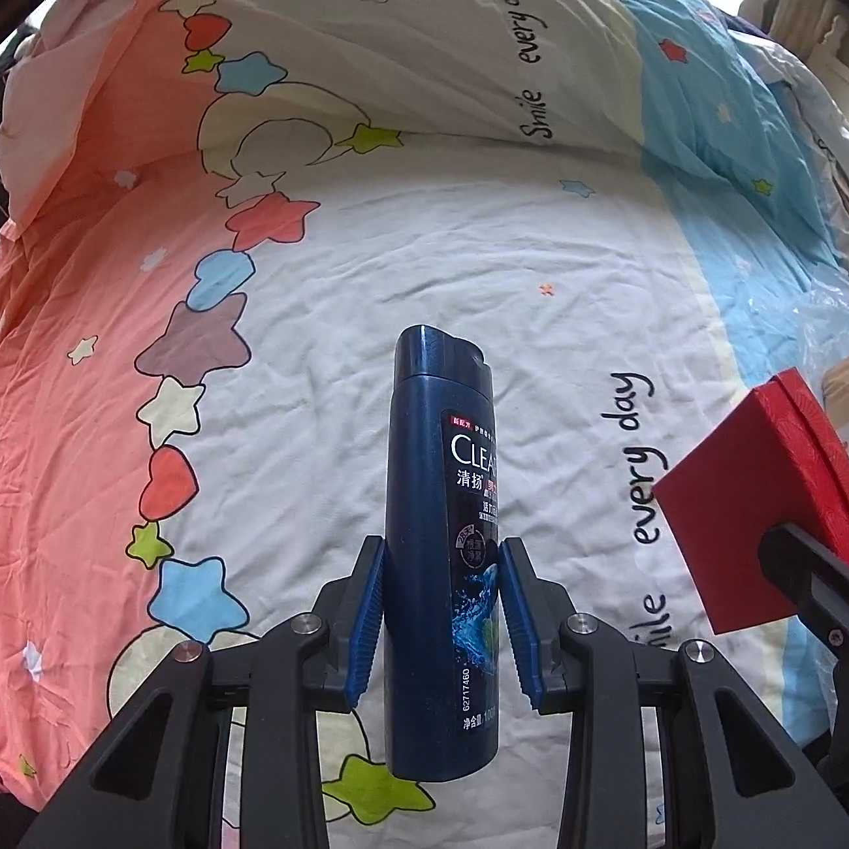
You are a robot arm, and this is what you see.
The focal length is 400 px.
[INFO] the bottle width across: 3.1 centimeters
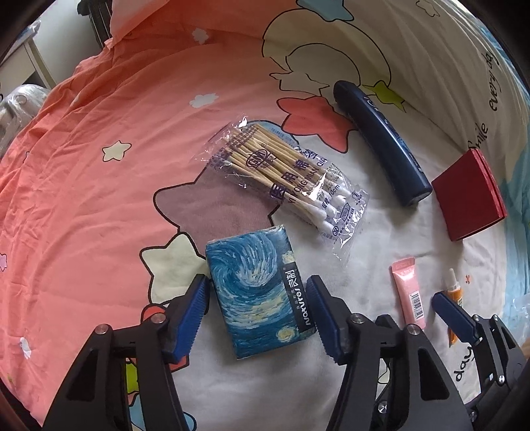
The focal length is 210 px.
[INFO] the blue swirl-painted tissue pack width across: 4.4 centimeters
